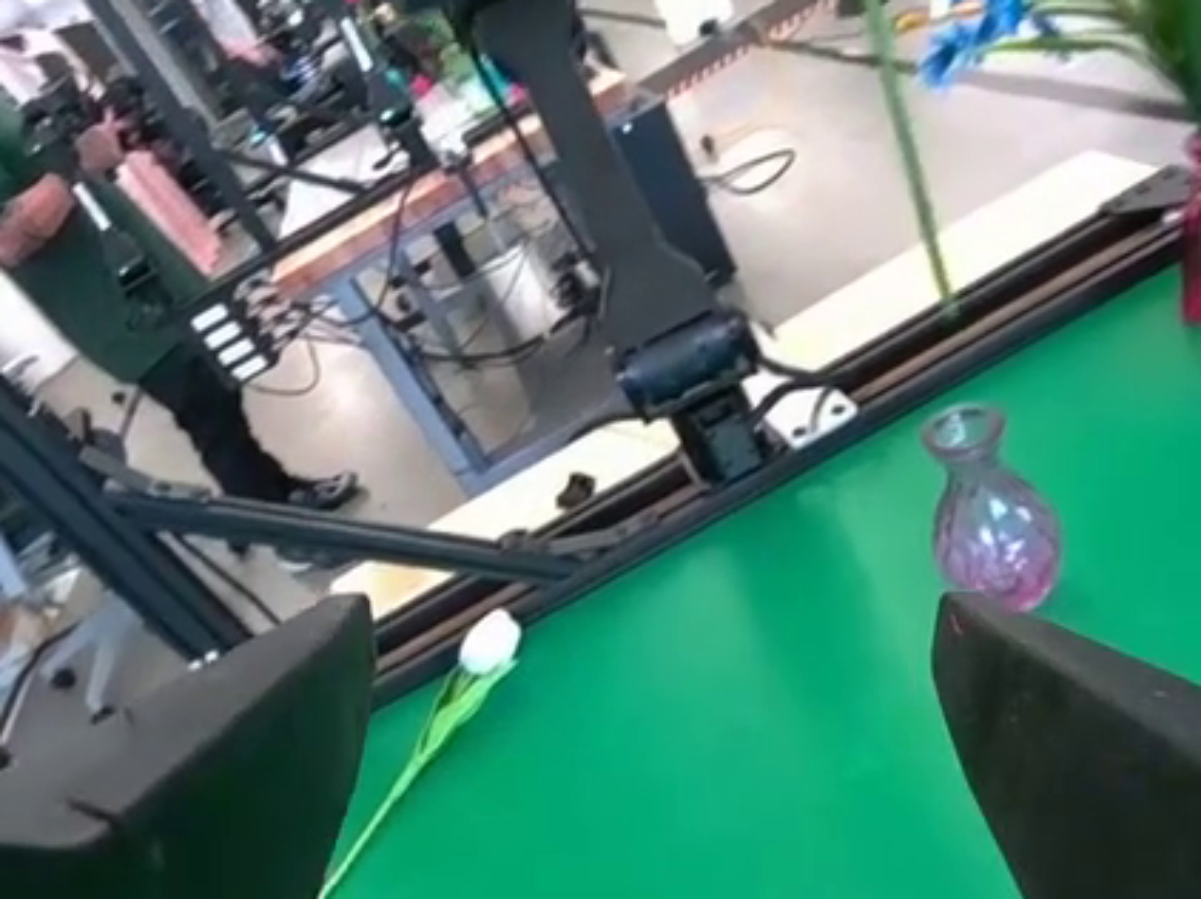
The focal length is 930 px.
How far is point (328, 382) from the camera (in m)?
3.538
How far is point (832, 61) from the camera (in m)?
3.711
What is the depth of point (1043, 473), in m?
0.534
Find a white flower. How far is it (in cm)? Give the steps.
Location: (490, 644)
Endpoints: (466, 671), (517, 621)
Apparent size = √((517 − 466)² + (671 − 621)²) = 71 px
True size ≈ 4.6 cm
Distance = focal length × true size ÷ apparent size = 930 × 4.6 ÷ 71 = 60.3 cm
